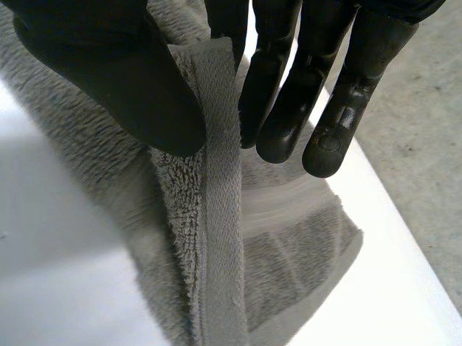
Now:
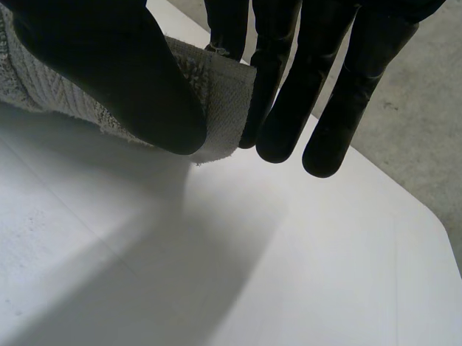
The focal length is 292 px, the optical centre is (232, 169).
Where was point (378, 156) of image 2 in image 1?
[451, 282]
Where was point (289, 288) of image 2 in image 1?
out of view
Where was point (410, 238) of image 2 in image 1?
out of view
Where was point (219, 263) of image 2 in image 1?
out of view
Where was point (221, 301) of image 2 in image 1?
out of view
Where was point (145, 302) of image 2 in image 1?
out of view
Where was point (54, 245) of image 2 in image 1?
out of view
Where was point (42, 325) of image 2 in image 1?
out of view
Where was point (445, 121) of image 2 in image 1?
out of view
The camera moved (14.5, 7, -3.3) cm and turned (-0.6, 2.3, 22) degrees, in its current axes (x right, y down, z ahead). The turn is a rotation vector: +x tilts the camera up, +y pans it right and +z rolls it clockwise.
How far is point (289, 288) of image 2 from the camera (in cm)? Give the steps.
In image 1: out of view, so can't triangulate
Depth ~ 23.2 cm
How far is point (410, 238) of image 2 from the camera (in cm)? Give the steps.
In image 1: out of view, so can't triangulate
Depth ~ 42.7 cm
